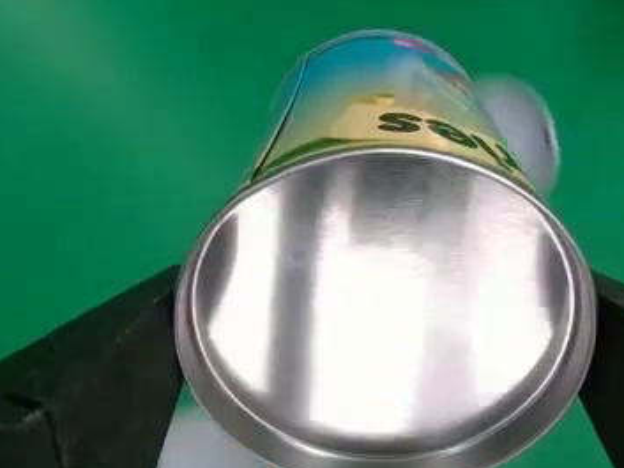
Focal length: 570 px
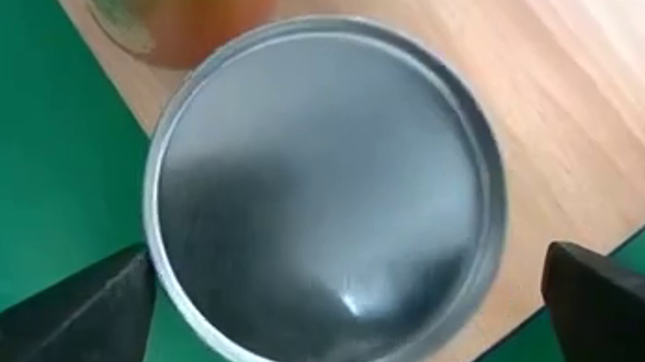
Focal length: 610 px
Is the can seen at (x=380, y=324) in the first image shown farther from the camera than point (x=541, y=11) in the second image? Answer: No
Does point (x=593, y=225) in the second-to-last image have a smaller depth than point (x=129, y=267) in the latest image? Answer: No
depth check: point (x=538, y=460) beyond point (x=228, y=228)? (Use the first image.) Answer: Yes
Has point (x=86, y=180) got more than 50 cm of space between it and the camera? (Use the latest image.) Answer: No
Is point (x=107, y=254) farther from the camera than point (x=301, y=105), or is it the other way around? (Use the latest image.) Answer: point (x=107, y=254)
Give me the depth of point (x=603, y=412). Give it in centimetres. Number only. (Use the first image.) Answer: 9.1
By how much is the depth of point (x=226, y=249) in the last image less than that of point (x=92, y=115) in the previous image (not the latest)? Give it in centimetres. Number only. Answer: 29.7
